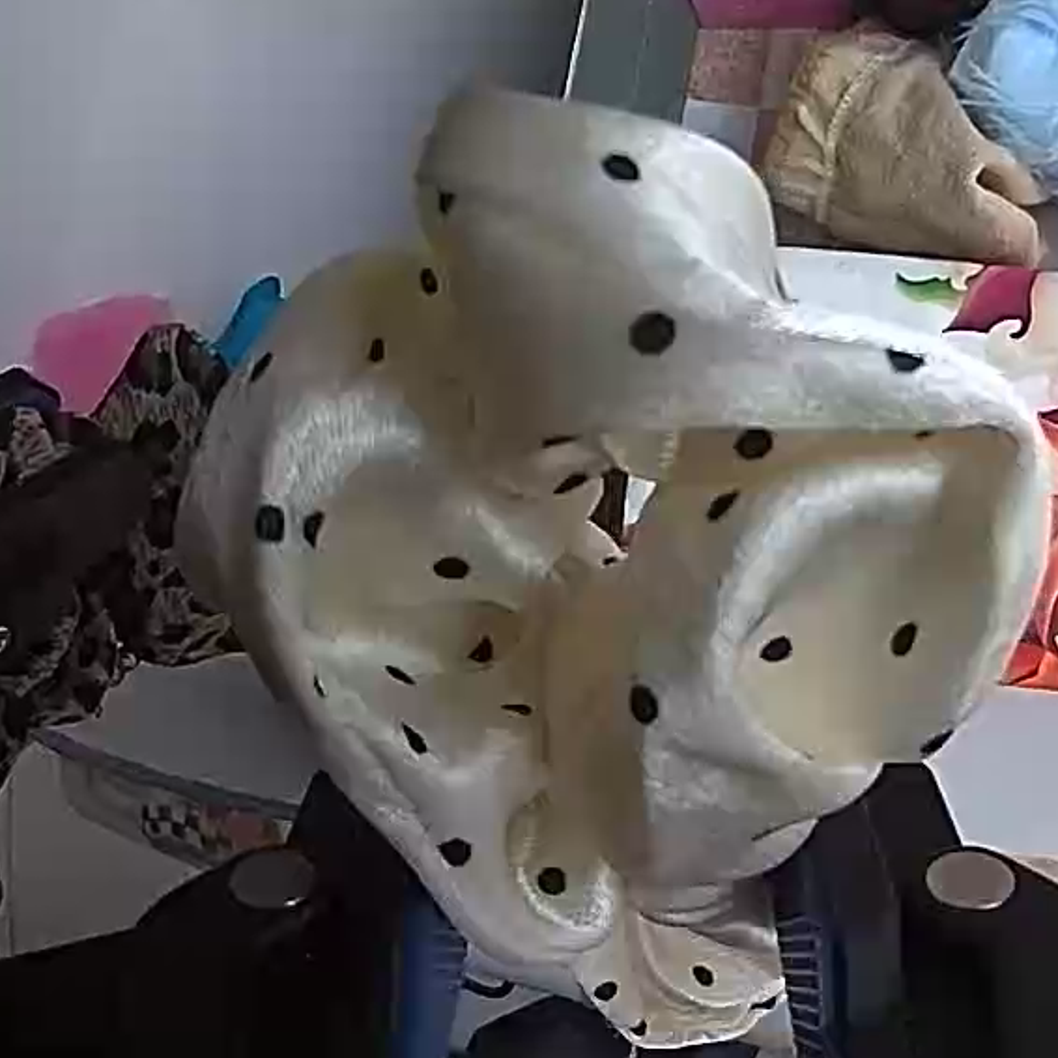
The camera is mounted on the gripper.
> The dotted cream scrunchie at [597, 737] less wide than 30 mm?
no
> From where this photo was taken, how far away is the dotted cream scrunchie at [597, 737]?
0.082 m
